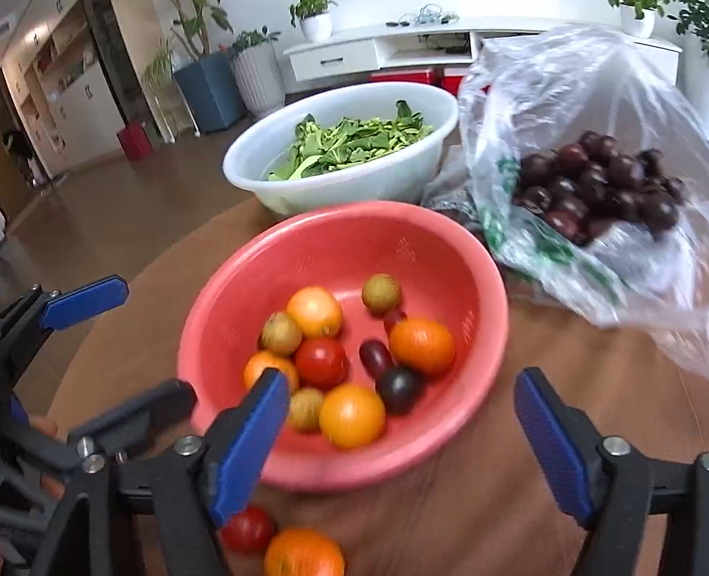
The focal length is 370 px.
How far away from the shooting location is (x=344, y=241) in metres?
0.272

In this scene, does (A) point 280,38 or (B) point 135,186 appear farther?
(B) point 135,186

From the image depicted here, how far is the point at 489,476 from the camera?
0.556 feet

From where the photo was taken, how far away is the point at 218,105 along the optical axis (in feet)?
6.790

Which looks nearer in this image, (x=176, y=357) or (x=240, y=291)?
(x=240, y=291)

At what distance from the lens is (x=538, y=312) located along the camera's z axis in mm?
230

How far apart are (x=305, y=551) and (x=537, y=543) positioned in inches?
4.56

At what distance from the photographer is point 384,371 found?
20.9 cm

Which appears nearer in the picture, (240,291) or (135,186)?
(240,291)

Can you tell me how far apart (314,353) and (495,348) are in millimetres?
110

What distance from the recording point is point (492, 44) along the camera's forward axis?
0.718 ft

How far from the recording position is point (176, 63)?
2.048 m

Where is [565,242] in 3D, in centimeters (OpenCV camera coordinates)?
(12.8, -2.7, 19.5)

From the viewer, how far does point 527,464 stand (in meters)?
0.167

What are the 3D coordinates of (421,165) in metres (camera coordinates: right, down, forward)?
(0.054, -0.101, 0.286)

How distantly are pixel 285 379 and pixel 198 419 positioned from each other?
92 millimetres

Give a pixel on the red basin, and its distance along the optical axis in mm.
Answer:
(340,233), 270 mm

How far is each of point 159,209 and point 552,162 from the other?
73.39 inches
